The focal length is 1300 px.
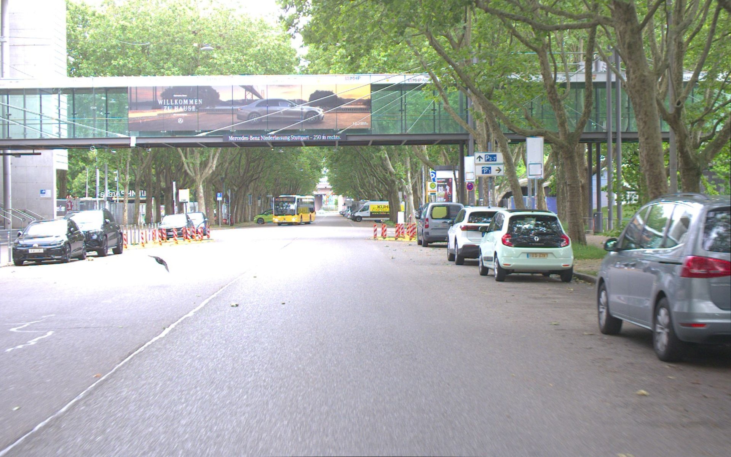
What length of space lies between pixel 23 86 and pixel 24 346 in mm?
51930

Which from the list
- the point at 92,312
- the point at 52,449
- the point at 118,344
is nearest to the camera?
the point at 52,449

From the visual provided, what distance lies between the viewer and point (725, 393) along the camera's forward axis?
11.2 meters

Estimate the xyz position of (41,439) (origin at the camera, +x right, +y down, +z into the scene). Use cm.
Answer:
(-214, 143, 870)

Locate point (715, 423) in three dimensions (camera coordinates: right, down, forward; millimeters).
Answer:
(2585, 1454, 9571)

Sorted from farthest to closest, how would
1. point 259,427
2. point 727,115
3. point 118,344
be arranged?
point 727,115
point 118,344
point 259,427

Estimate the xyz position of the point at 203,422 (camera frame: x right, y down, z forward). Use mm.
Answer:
(-1135, 1406, 9292)

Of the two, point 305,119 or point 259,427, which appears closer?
point 259,427

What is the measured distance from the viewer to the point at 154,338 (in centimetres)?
1515

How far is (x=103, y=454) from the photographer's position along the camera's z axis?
318 inches

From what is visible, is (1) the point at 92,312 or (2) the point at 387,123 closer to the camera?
(1) the point at 92,312

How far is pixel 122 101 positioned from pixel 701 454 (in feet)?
192

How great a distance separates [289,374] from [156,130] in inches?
2110

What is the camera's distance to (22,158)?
230ft

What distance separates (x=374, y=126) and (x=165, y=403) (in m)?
54.7

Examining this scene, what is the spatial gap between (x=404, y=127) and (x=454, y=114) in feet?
8.32

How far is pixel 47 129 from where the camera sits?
64252 millimetres

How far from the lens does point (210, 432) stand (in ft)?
29.1

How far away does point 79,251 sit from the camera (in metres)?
42.1

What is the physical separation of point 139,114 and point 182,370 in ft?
175

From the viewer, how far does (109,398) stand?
10.4 meters

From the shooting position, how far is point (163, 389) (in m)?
11.0

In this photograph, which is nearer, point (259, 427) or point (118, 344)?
point (259, 427)
